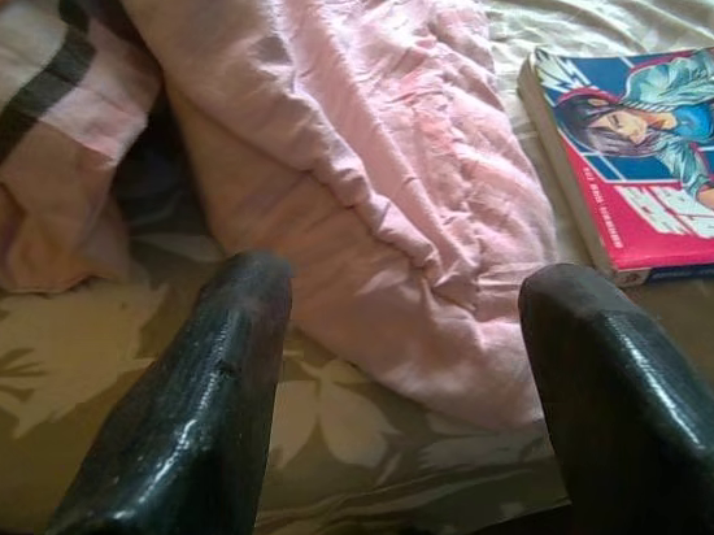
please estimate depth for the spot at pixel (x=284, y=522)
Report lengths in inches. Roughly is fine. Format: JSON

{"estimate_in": 10}

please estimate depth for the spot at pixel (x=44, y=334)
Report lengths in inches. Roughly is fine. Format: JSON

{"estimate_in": 9}

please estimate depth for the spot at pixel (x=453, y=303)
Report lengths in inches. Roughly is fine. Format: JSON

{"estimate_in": 8}

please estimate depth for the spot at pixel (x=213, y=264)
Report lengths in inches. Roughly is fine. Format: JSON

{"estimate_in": 9}

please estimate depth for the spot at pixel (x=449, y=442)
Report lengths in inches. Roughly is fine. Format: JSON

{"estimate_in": 9}

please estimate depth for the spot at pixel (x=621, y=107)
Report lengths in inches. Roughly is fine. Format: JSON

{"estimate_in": 12}

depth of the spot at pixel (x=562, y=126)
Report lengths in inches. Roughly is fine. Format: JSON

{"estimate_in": 11}

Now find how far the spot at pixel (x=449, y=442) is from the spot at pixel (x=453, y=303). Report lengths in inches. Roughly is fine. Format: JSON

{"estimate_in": 3}

